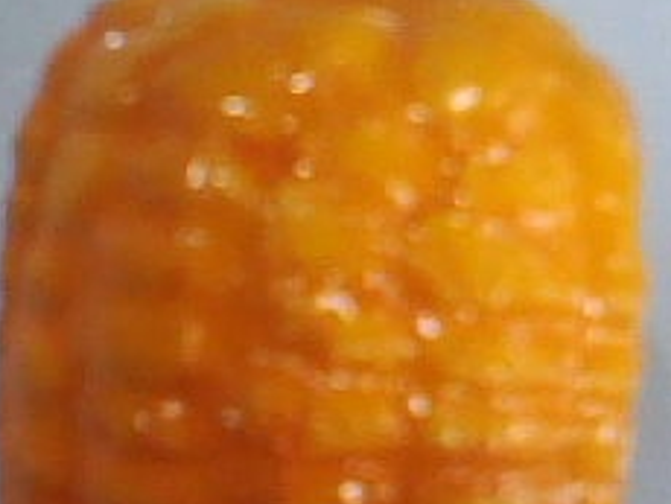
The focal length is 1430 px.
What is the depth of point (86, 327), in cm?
8.3
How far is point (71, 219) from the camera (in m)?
0.084
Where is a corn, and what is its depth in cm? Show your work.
Location: (322, 269)
Edge pixels: (1, 461), (625, 461)
Size in the image = 625 - 1 = 624 px
Actual size ≈ 3.8 cm
Distance = focal length · actual size / size in the image = 1430 · 3.8 / 624 = 8.7 cm
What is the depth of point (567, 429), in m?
0.083
